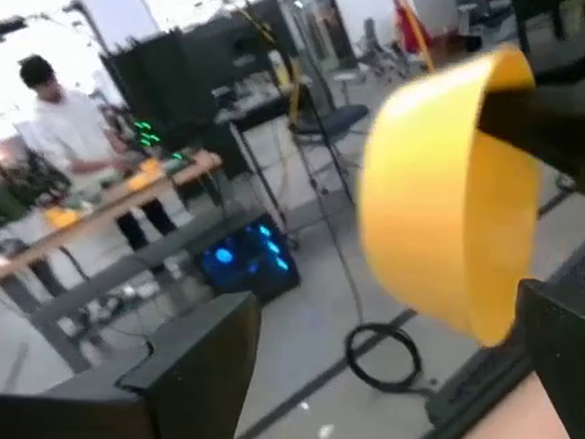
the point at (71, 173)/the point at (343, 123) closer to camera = the point at (71, 173)
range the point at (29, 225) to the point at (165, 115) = 0.91 metres
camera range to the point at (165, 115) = 2.62 metres
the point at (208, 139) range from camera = 2.64 metres
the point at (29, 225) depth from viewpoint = 2.23 metres
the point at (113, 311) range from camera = 2.59 metres
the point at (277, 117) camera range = 2.65 metres
